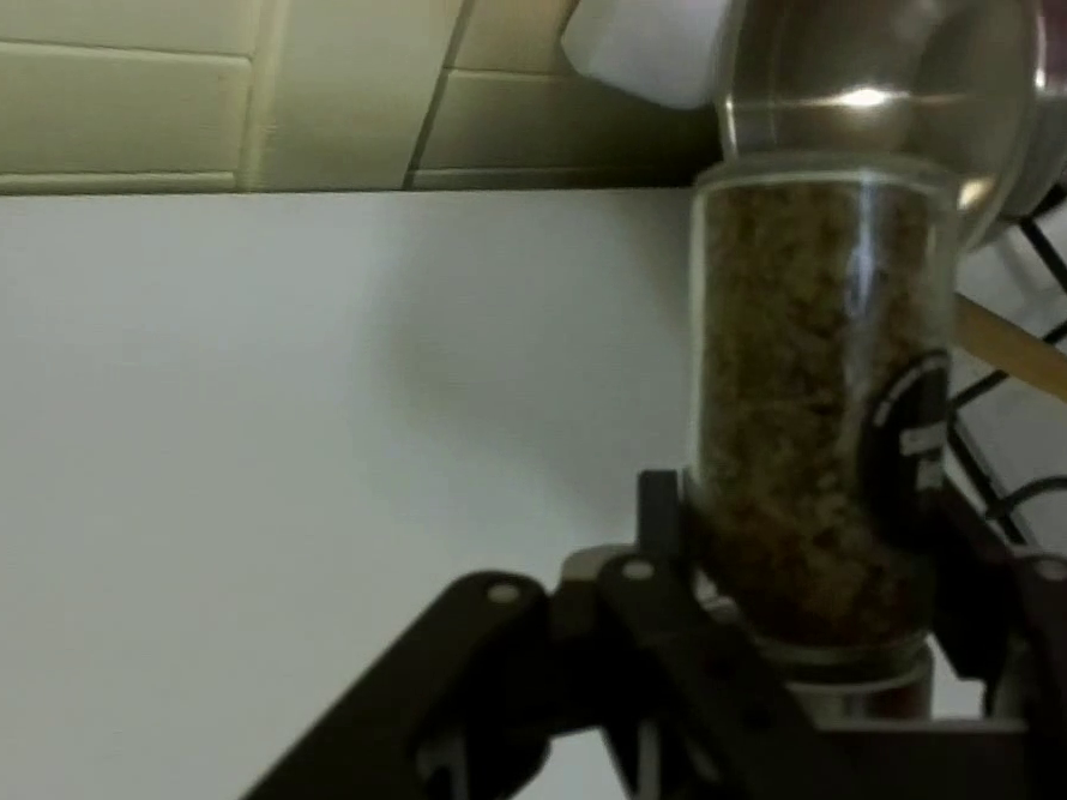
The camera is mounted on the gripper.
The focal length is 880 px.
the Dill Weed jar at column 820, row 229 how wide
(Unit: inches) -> 1.6in
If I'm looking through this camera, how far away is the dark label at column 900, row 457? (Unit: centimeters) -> 14.1cm
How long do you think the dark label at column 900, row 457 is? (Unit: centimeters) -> 2.8cm
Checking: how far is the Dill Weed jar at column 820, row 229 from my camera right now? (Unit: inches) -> 5.4in
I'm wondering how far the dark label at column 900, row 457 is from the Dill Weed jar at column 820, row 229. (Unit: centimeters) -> 3.8cm
